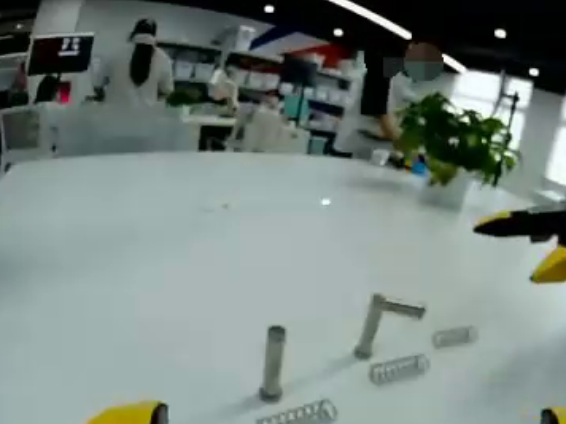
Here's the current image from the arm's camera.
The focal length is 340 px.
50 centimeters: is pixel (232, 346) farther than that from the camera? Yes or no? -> No.
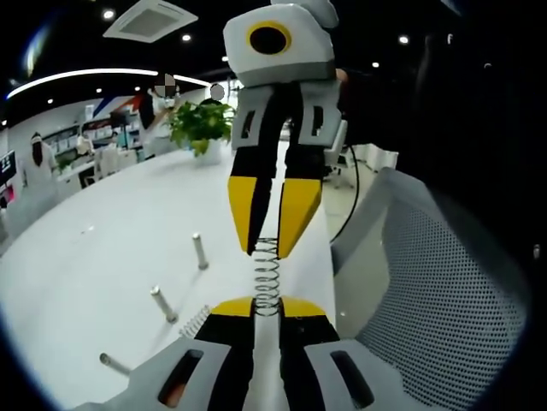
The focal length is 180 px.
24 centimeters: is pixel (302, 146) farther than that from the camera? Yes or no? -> No.
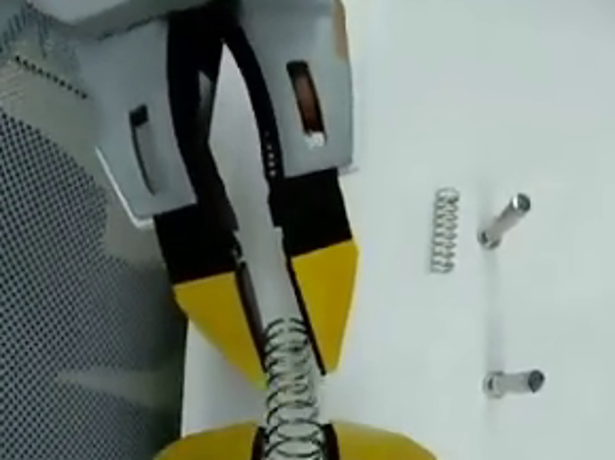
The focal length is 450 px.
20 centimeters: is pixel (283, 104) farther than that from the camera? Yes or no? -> No.
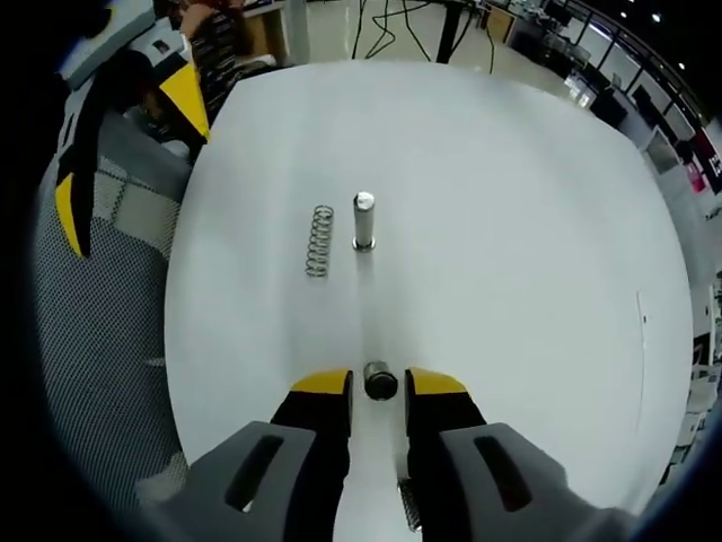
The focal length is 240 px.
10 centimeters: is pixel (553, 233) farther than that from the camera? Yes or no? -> Yes.
